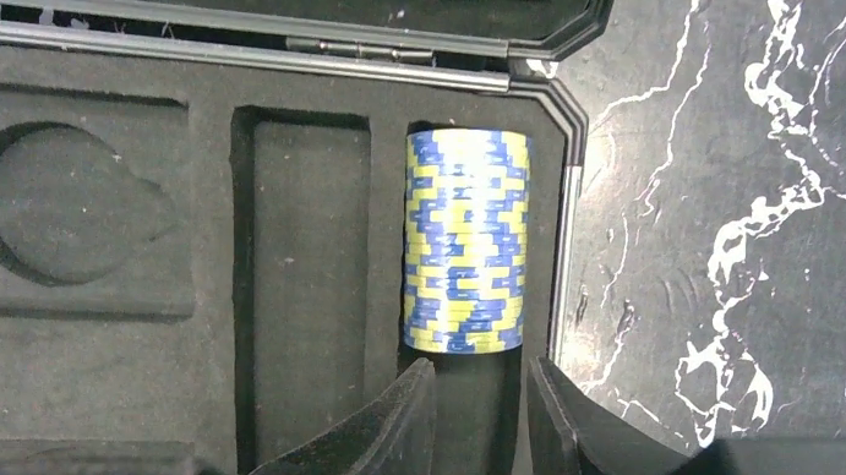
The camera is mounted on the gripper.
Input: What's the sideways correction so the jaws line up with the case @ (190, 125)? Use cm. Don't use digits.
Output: Left: nine centimetres.
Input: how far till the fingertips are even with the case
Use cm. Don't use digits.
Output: Six centimetres.
